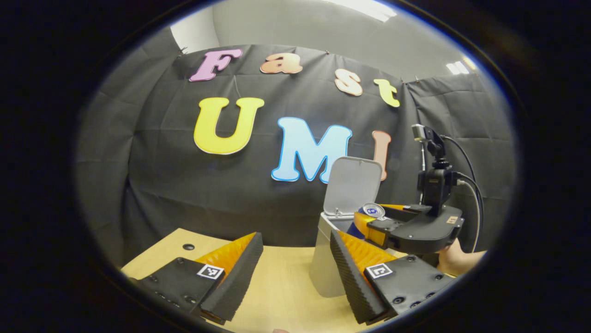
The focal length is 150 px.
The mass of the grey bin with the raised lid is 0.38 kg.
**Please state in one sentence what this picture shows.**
A wide-angle view from a gripper shows a light wooden table with a grey lidded bin, a second gripper device on the right, and colourful letters on a dark backdrop.

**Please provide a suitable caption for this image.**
Two grippers beside an open-lidded bin

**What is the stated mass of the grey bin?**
0.38 kg

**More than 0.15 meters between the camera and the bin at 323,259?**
Yep.

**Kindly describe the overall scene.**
Two black and orange gripper fingers extend over a light wooden table, on which stands a grey bin with its lid raised. To the right, another black and orange gripper device is positioned near the bin. Behind them, a dark cloth backdrop displays large colourful letters reading "Fast UMI".

